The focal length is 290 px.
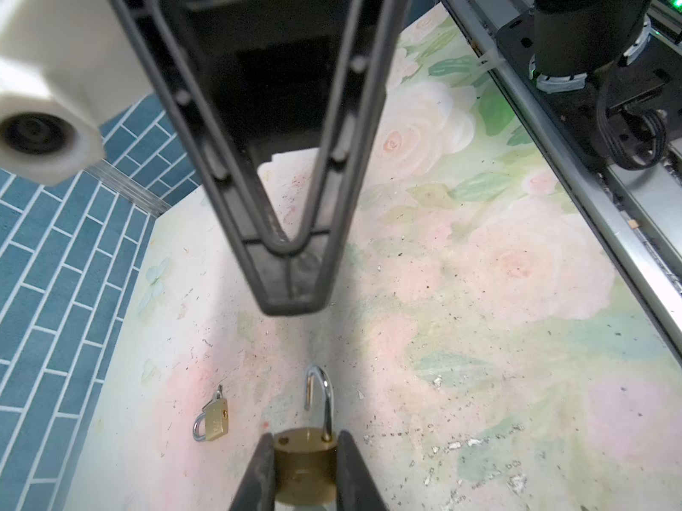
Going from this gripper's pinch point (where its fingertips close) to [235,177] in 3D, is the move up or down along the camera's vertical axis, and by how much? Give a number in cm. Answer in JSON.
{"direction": "up", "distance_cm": 7.3}

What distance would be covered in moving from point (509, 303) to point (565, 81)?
0.179 m

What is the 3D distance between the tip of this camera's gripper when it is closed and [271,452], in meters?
0.015

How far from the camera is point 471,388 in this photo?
0.209 m

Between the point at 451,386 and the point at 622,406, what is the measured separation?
8.6 cm

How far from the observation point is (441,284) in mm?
255

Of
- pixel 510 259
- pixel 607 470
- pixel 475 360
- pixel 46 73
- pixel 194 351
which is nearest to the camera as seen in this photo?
pixel 46 73

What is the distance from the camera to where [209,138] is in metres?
0.059

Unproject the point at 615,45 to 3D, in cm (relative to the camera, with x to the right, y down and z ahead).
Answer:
(19.7, -14.2, 25.3)

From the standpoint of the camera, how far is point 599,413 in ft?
0.578

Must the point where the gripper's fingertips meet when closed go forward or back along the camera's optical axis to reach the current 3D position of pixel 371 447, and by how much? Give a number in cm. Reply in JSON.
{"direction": "forward", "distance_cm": 13.0}

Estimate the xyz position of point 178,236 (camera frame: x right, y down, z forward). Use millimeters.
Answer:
(-350, -38, 578)

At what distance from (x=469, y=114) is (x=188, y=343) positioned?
17.52 inches

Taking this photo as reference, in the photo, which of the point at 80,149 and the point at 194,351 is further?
the point at 194,351

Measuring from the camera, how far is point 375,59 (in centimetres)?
5.7

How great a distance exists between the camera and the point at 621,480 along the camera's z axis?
16.0cm

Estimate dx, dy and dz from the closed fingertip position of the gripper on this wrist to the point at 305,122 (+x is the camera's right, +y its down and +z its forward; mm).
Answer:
(0, -102, 16)

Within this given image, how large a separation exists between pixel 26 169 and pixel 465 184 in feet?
0.995

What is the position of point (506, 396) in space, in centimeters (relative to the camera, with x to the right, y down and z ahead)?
(10.7, 8.8, 19.8)

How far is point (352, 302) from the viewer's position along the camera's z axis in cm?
28.8

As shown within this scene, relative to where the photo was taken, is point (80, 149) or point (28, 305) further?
point (28, 305)

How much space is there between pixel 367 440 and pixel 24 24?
0.883 feet

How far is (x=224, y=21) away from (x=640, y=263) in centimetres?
25.6

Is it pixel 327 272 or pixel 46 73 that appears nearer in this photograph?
pixel 327 272

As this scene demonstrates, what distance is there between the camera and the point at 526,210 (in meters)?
0.252

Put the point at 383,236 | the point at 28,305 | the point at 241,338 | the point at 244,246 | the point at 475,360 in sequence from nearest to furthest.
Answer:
the point at 244,246 < the point at 475,360 < the point at 383,236 < the point at 241,338 < the point at 28,305

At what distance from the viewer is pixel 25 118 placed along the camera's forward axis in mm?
83
